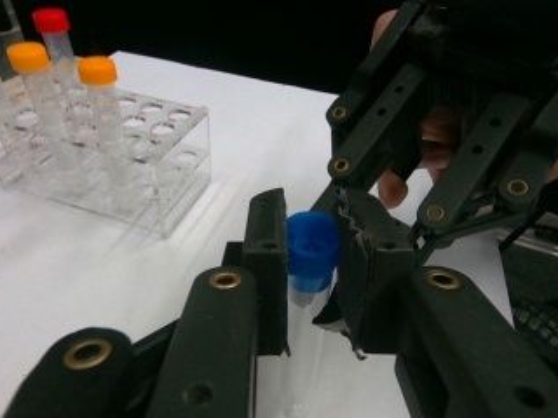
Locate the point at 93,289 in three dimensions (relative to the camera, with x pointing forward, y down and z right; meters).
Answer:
(0.244, 0.053, -0.121)

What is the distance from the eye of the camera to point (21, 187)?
0.982ft

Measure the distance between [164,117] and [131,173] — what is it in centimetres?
5.2

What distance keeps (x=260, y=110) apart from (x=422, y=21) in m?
0.318

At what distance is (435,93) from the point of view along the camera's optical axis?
0.146 meters

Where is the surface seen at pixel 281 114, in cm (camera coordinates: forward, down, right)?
(44.5, -11.2, 0.3)

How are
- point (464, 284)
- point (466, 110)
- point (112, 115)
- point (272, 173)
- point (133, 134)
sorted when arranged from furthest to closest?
point (272, 173), point (133, 134), point (112, 115), point (466, 110), point (464, 284)

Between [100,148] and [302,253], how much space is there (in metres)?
0.207

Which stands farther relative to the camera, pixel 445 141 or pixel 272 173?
pixel 272 173

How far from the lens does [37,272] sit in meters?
0.250

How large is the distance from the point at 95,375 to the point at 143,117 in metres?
0.255

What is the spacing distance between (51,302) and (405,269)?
0.777 ft

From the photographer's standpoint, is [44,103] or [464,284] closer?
[464,284]

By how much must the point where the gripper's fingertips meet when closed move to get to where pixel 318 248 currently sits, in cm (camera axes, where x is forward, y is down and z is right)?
(-2.0, 0.3, 0.0)

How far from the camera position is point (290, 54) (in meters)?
0.875

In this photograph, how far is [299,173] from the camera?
0.361 meters

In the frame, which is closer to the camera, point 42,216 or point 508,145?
point 508,145

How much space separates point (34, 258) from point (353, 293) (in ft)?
0.839

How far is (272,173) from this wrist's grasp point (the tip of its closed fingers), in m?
0.249

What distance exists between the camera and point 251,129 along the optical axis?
0.413 metres

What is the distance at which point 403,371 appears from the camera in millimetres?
74

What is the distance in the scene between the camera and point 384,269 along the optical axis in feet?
0.244

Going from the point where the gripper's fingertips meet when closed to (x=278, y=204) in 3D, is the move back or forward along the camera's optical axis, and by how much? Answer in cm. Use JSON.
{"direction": "back", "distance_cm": 1.8}

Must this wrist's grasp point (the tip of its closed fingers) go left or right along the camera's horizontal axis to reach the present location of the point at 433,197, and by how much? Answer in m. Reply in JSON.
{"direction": "right", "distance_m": 0.038}

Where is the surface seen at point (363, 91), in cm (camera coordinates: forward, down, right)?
(14.7, -4.6, 3.3)

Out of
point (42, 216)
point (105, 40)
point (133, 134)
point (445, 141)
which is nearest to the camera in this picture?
point (445, 141)

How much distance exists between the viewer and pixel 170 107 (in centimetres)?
29.2
